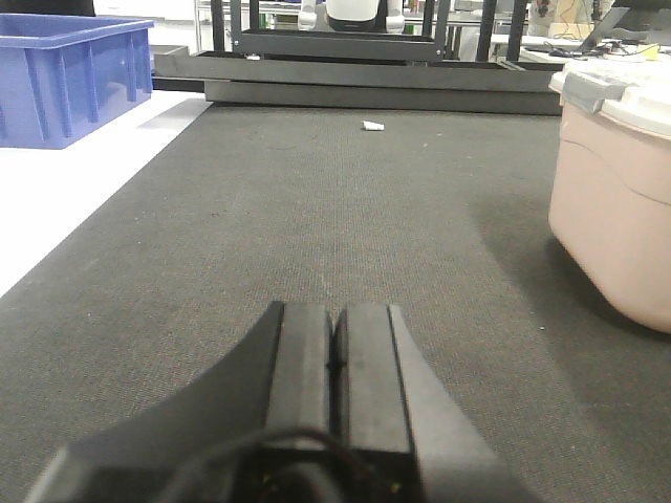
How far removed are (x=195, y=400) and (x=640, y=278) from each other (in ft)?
1.179

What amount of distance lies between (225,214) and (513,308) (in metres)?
0.297

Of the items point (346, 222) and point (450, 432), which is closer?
point (450, 432)

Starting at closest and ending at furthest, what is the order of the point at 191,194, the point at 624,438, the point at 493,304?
the point at 624,438
the point at 493,304
the point at 191,194

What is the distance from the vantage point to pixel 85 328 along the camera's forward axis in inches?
13.83

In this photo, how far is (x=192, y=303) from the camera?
0.383 meters

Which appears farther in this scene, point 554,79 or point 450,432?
point 554,79

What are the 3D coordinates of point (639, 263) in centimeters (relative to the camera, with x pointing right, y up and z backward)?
(21.0, -2.3, -34.6)

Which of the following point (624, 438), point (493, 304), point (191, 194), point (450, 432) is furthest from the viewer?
point (191, 194)

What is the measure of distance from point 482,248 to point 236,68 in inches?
27.14

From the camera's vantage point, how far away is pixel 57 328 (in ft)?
1.151

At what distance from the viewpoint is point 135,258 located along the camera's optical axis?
0.448m

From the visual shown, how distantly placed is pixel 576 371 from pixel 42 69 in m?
0.724

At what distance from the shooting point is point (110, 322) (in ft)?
1.178

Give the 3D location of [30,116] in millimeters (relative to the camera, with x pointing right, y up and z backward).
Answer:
(-420, 161, -749)

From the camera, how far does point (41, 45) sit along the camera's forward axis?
27.50 inches

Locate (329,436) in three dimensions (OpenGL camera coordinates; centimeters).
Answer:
(0.1, -2.9, -7.2)

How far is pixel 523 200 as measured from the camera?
603 millimetres

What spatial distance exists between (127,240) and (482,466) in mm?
462

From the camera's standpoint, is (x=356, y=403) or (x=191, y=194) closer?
(x=356, y=403)

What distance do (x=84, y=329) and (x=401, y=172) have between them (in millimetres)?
451

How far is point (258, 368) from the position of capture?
0.277ft

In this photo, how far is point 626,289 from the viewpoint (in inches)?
14.22
